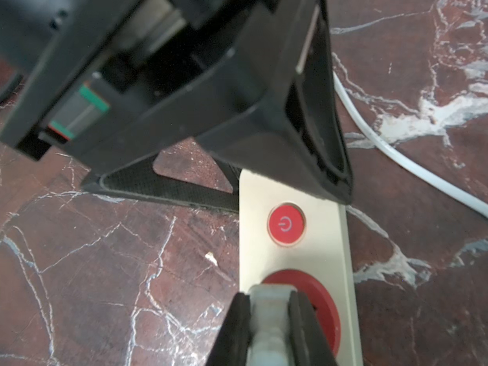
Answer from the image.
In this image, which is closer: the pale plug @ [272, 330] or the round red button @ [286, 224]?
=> The pale plug
